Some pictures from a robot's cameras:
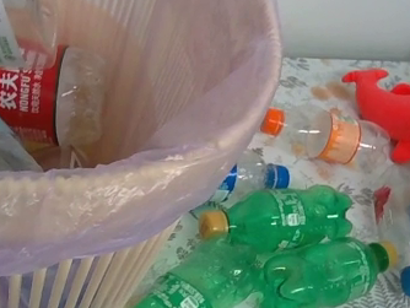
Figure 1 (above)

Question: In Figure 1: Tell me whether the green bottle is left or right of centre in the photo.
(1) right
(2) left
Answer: 1

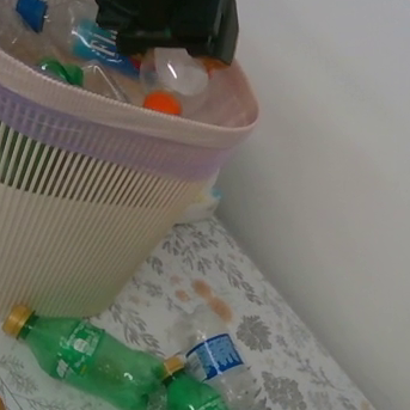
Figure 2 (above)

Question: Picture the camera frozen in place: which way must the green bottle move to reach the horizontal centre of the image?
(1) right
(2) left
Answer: 1

